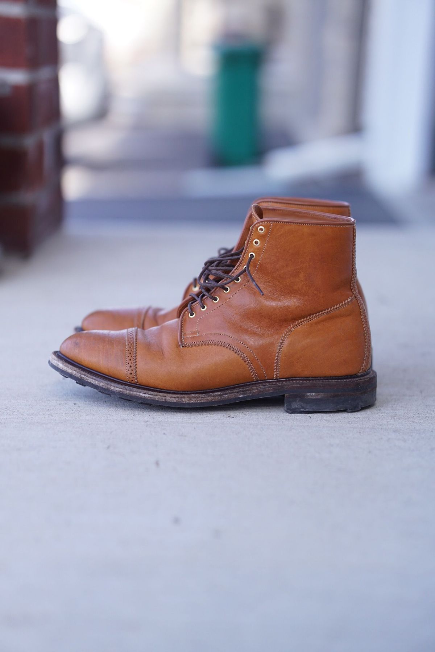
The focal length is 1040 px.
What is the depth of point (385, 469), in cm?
89.8
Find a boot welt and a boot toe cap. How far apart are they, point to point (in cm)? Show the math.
Boot welt: at (210, 397), depth ≈ 97.8 cm
Boot toe cap: at (98, 351), depth ≈ 97.1 cm
Offset in the image plane ≈ 11.4 cm
Depth offset = 97.8 - 97.1 = 0.7 cm
Total distance = sqrt(offset in the image plane^2 + depth offset^2) = sqrt(11.4^2 + 0.7^2) = 11.4 cm
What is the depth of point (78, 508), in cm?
83.6
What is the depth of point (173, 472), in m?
0.884
